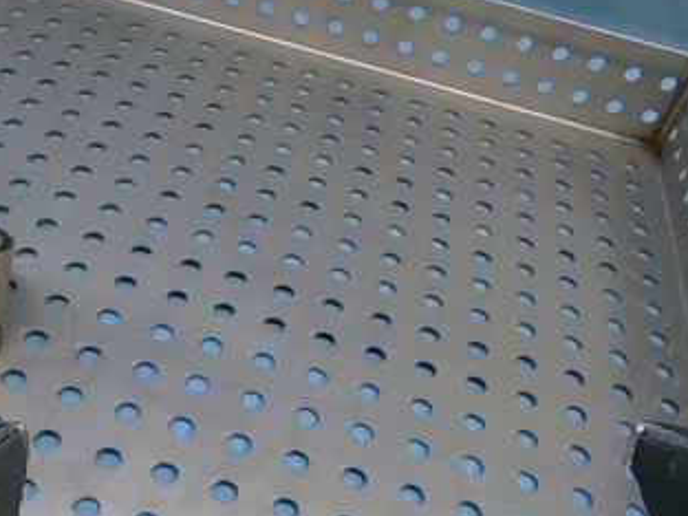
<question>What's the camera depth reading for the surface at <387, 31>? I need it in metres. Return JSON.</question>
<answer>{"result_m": 0.377}</answer>
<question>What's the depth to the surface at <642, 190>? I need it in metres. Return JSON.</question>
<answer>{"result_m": 0.359}</answer>
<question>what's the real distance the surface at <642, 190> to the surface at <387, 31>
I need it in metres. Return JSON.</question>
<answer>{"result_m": 0.120}</answer>
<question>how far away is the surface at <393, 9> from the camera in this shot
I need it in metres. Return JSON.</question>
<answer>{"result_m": 0.373}</answer>
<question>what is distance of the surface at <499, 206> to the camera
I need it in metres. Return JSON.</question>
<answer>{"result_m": 0.326}</answer>
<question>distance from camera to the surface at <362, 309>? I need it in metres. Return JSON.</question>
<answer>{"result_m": 0.264}</answer>
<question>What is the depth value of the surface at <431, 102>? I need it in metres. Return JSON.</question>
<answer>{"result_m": 0.373}</answer>
